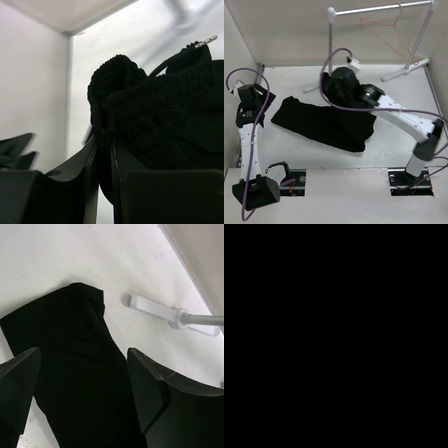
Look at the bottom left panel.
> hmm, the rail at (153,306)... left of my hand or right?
right
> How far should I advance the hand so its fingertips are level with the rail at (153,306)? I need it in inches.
10.2
